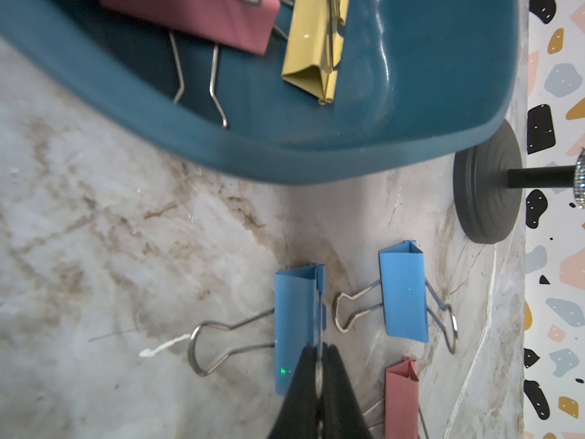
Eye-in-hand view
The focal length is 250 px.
**My fingers need to get to the pink clip near 400,377. Left or right, up or down, forward or back, by how much each?
A: 1.9 inches right, 2.5 inches up, 1.3 inches forward
B: 1.9 inches right, 2.5 inches down, 1.3 inches forward
C: 1.9 inches left, 2.5 inches down, 1.3 inches forward
D: 1.9 inches left, 2.5 inches up, 1.3 inches forward**
B

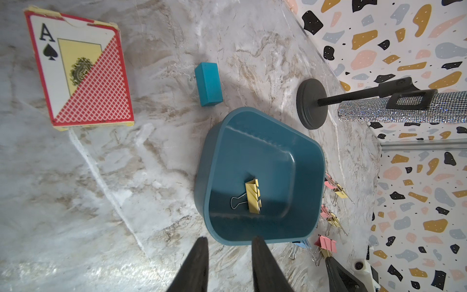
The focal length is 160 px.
**My fingers need to get to the small bright teal block near 206,71. Left or right, up or down, forward or back, by how much each?
A: 1.3 inches left, 3.1 inches down, 7.1 inches forward
B: 1.3 inches right, 3.1 inches down, 7.1 inches forward
C: 1.3 inches right, 3.1 inches up, 7.1 inches forward
D: 1.3 inches left, 3.1 inches up, 7.1 inches forward**
D

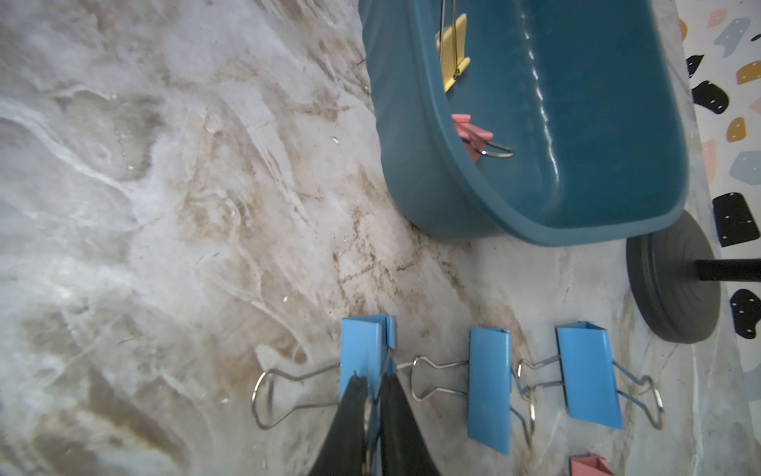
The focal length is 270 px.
**My fingers need to get to the yellow clip near 456,62. Left or right, up or down, forward or back, by how much each?
A: 1.9 inches left, 4.1 inches down, 4.9 inches forward
B: 1.9 inches right, 4.1 inches down, 4.9 inches forward
C: 1.9 inches right, 4.1 inches up, 4.9 inches forward
D: 1.9 inches left, 4.1 inches up, 4.9 inches forward**
C

